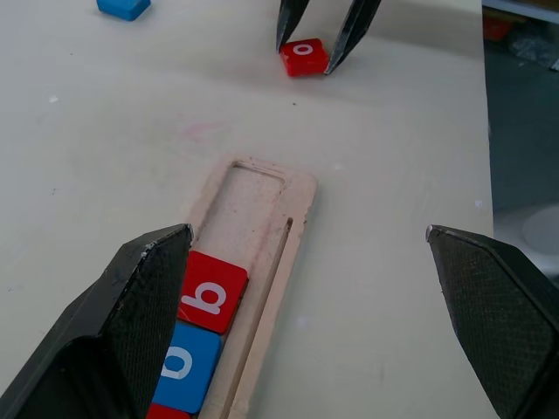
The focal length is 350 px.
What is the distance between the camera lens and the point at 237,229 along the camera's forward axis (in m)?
0.179

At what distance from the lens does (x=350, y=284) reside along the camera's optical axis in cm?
16.9

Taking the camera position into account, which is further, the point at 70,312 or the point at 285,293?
the point at 285,293

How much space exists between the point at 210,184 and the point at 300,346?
0.096 metres

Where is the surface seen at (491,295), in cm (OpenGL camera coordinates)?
(4.6, -1.8, -7.4)

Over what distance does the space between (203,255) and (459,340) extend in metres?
0.110

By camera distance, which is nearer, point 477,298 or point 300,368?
point 477,298

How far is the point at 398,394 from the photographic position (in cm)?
14.6

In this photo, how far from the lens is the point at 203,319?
14.7cm

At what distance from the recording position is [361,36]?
240mm

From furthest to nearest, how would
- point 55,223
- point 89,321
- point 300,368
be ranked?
1. point 55,223
2. point 300,368
3. point 89,321

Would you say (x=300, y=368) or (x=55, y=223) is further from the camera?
(x=55, y=223)

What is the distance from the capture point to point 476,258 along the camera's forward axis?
0.255 ft

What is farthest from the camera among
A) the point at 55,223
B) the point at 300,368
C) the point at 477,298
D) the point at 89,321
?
the point at 55,223

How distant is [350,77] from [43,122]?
0.202m

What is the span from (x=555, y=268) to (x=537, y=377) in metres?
0.329

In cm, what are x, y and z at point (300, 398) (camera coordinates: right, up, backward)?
(0.9, -7.9, -14.3)

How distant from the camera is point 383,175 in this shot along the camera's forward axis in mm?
207

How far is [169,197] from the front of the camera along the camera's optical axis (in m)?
0.186

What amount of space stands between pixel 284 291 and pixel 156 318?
3.67 inches

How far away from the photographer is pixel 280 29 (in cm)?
24.8

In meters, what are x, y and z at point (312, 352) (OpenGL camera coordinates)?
(0.015, -0.063, -0.152)

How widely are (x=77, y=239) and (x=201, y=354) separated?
0.283 feet
